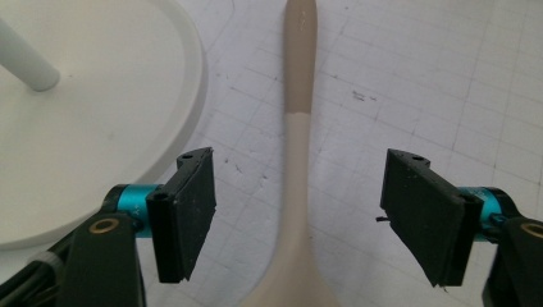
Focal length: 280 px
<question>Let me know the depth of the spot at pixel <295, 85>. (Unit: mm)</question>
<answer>The spot at pixel <295, 85> sits about 172 millimeters away.</answer>
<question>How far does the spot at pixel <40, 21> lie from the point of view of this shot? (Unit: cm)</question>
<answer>It's 20.5 centimeters away.</answer>
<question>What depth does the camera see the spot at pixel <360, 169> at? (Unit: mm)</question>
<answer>Looks like 163 millimeters.</answer>
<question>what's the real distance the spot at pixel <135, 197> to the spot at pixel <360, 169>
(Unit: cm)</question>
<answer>12.4 centimeters</answer>
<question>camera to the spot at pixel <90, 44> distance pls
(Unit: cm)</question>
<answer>Roughly 19.5 centimeters from the viewpoint.</answer>
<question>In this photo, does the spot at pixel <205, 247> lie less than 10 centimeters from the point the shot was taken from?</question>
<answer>no</answer>
